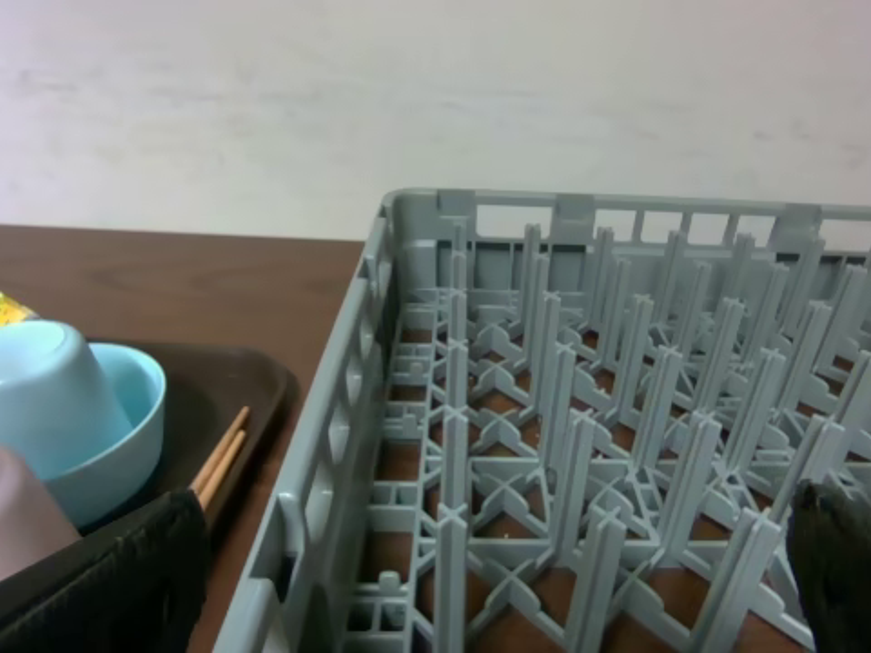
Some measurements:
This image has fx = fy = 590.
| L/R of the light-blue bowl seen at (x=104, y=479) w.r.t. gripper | left |
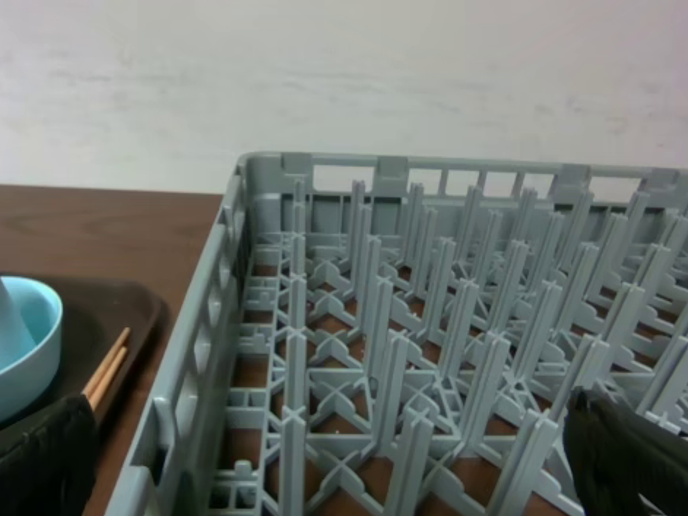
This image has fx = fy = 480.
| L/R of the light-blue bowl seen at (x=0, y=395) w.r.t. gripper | left |
